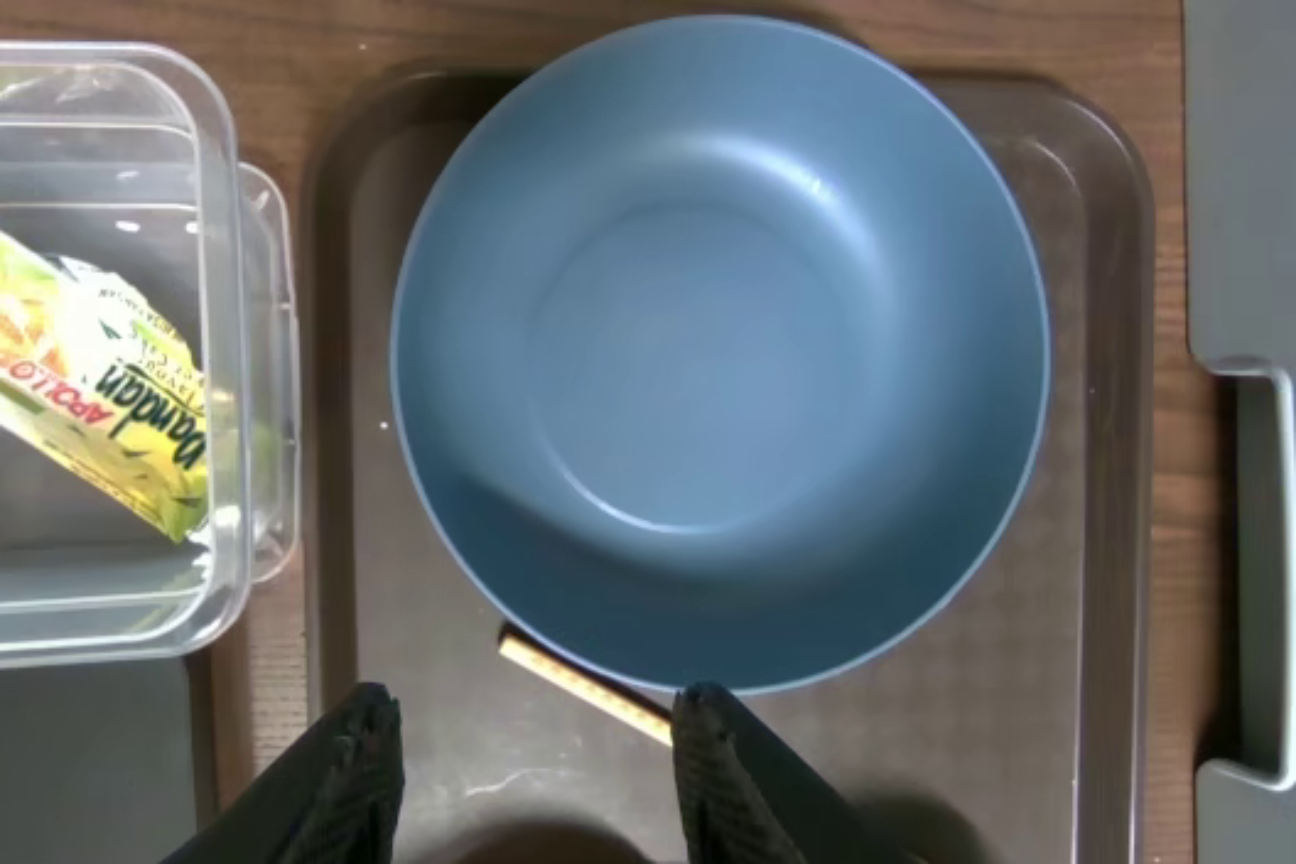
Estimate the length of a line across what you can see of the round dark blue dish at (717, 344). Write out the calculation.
Actual span: about 20.1 cm
Opposite edges: (393, 353), (1046, 353)
Span in the image = 1046 - 393 = 653 px
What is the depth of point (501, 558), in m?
0.246
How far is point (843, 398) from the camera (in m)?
0.286
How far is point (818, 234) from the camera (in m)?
0.279
